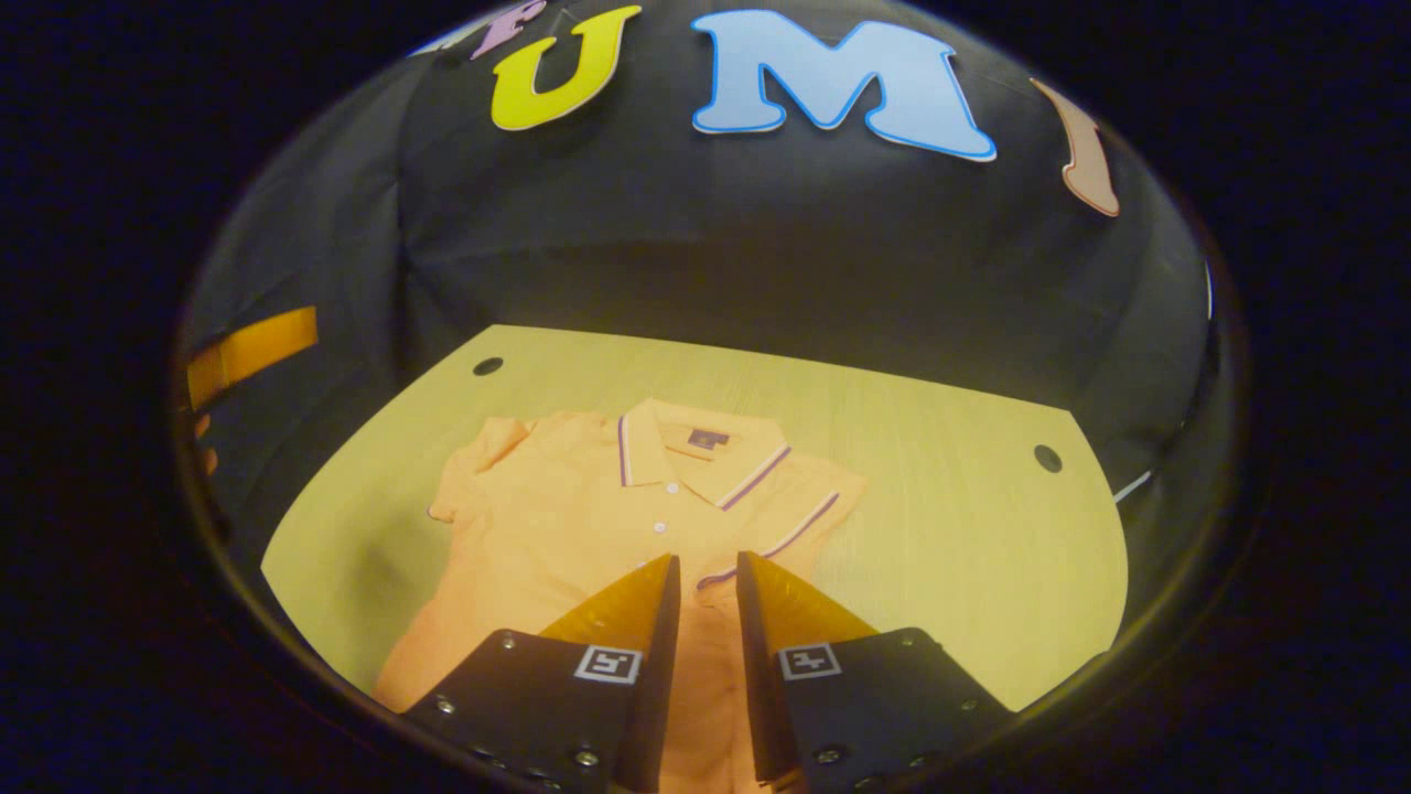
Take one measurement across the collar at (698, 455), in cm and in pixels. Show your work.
True size ≈ 15.6 cm
Opposite edges: (619, 441), (773, 469)
Size in pixels = √((773 − 619)² + (469 − 441)²) = 157 px
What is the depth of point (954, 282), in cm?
34.7
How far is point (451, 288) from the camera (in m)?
0.525
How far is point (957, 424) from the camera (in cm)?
39.4
